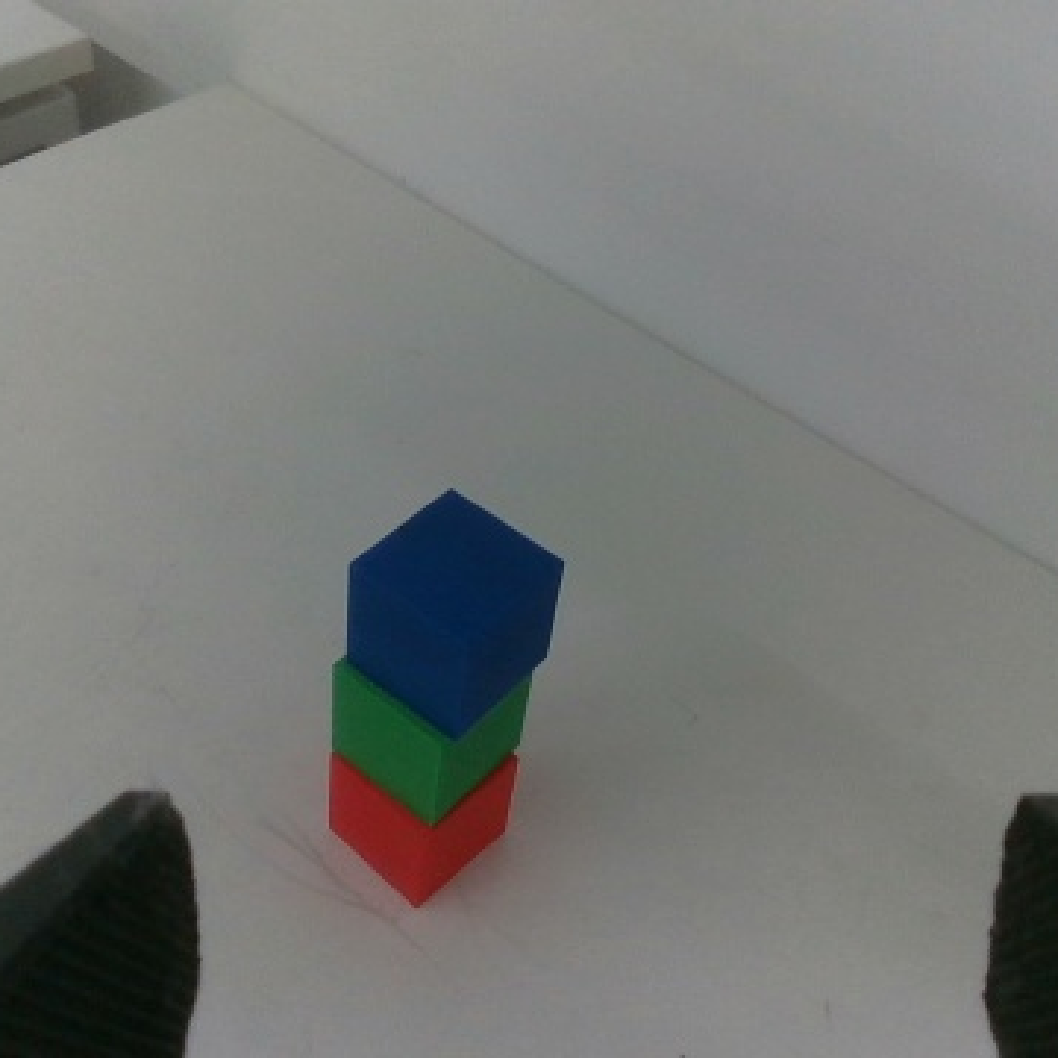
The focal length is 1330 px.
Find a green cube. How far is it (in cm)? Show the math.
Location: (424, 765)
Opposite edges: (333, 736), (508, 753)
Size in pixels = √((508 − 333)² + (753 − 736)²) = 176 px
Physical size ≈ 6.3 cm
Distance = focal length × physical size ÷ size in pixels = 1330 × 6.3 ÷ 176 = 47.6 cm
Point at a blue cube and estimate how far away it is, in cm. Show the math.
Location: (456, 583)
Opposite edges: (389, 689), (511, 527)
Size in pixels = √((511 − 389)² + (689 − 527)²) = 203 px
Physical size ≈ 6.7 cm
Distance = focal length × physical size ÷ size in pixels = 1330 × 6.7 ÷ 203 = 43.9 cm
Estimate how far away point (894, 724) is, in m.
0.61
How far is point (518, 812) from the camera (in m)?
0.55
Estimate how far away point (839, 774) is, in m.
0.59
